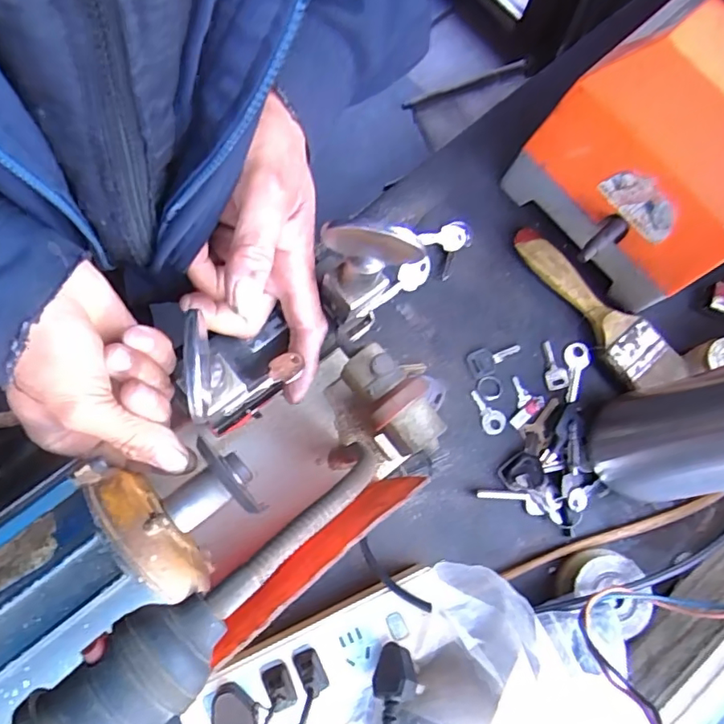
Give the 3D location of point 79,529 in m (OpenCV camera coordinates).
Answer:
(-0.130, 0.077, 0.243)

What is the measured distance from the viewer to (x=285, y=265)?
31.1 centimetres

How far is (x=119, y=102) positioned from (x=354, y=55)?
6.58 inches

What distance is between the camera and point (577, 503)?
43.1cm

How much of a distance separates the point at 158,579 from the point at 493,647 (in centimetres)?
20.8

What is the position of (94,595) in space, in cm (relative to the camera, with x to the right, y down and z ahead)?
(-11.9, 10.4, 23.4)

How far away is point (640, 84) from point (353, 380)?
0.356 m

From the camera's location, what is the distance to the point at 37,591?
0.232 m

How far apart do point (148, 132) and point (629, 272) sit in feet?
1.233

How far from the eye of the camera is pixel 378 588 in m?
0.379

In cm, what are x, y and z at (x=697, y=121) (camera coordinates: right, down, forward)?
(23.4, -16.7, 41.7)

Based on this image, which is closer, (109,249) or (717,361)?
(109,249)

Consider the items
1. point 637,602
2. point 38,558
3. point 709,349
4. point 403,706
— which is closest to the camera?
point 38,558

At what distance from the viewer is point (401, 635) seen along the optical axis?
1.221ft

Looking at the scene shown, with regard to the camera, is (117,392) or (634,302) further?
(634,302)

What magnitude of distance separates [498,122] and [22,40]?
1.312 feet

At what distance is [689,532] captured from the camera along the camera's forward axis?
0.436 meters

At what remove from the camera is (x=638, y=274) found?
1.471 feet

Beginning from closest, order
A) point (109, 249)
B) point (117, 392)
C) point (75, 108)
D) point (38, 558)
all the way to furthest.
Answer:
point (75, 108) → point (38, 558) → point (117, 392) → point (109, 249)

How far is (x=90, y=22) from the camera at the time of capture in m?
0.174

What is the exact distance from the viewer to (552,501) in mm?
431

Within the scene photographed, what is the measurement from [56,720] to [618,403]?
1.371ft

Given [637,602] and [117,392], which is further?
[637,602]
